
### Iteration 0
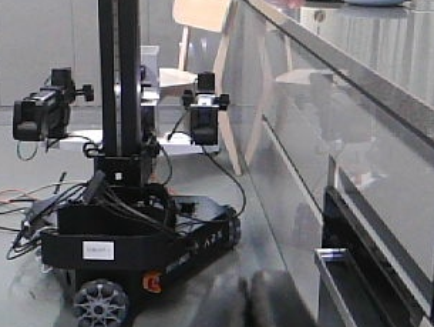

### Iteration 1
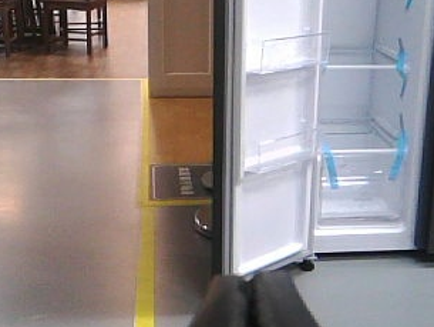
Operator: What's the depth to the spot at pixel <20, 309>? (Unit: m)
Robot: It's 2.00 m away.
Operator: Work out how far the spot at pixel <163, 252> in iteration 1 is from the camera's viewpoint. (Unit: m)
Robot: Its depth is about 2.34 m.
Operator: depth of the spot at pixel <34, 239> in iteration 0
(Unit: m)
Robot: It's about 2.40 m away.
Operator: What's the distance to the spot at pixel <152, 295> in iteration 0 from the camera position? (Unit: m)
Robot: Depth: 1.85 m.
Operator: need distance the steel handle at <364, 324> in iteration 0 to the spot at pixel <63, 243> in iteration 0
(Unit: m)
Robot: Close to 1.21 m.
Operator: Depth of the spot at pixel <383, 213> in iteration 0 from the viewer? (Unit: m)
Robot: 0.99 m or so.
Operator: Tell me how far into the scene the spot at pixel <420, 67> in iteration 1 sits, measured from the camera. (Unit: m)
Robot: Maybe 2.14 m.
